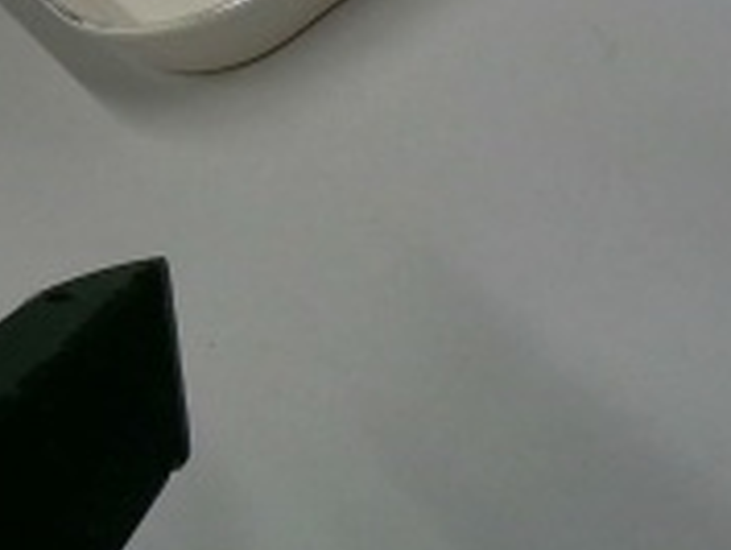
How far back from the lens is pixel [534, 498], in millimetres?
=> Roughly 118 millimetres
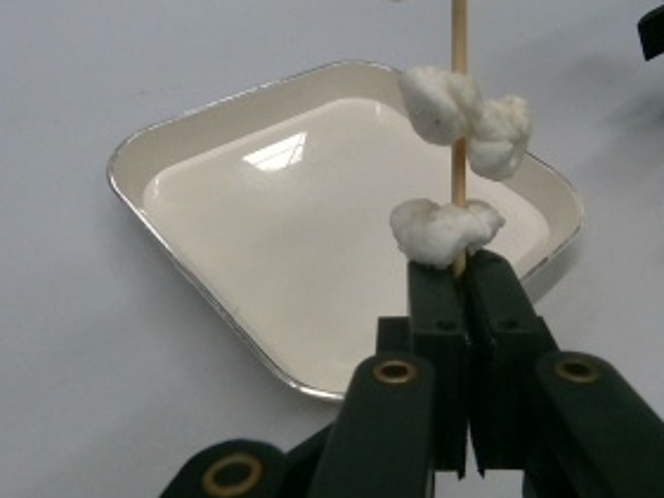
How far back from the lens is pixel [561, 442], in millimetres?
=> Roughly 57 millimetres
